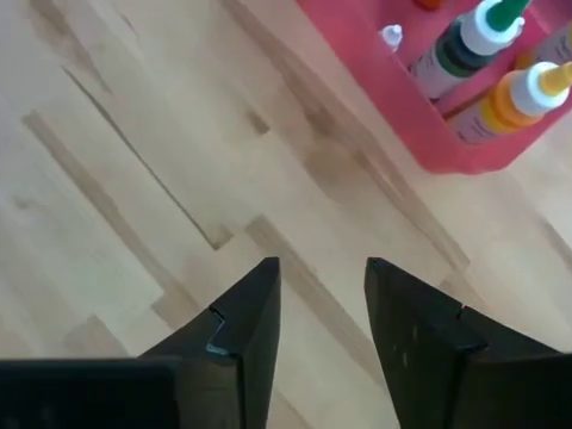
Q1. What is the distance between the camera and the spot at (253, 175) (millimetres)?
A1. 284

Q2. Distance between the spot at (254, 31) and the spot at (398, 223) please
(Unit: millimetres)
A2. 182

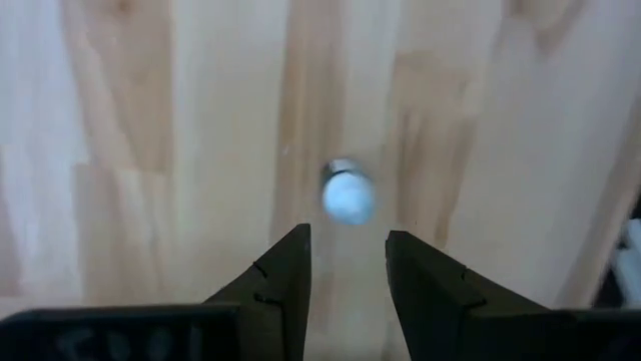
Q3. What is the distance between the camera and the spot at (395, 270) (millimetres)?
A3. 97

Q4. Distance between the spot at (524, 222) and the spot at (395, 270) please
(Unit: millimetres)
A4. 109

